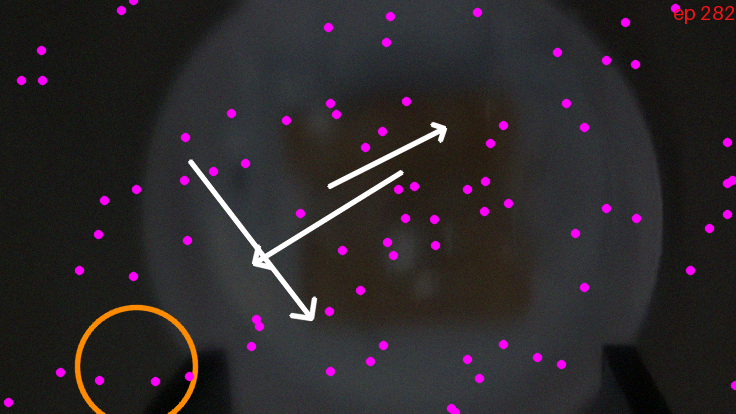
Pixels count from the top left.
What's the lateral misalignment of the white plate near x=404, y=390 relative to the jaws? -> 1.2 cm to the left
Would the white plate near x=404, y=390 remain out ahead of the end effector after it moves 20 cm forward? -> no
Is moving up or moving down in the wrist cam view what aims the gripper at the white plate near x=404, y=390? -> down
